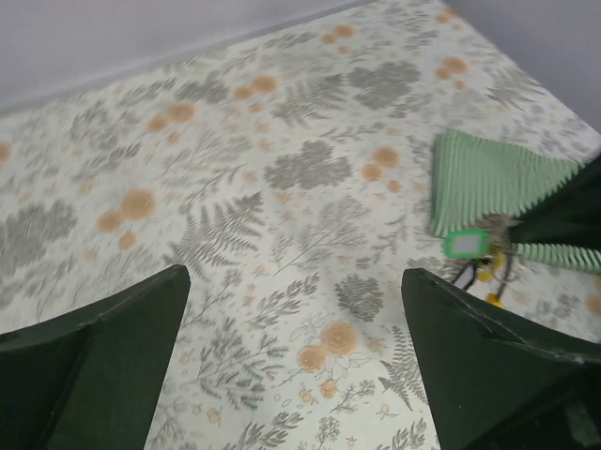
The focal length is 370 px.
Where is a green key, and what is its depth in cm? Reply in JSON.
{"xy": [466, 244], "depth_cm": 26.7}
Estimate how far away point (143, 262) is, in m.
0.450
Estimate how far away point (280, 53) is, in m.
0.652
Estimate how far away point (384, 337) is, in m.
0.437
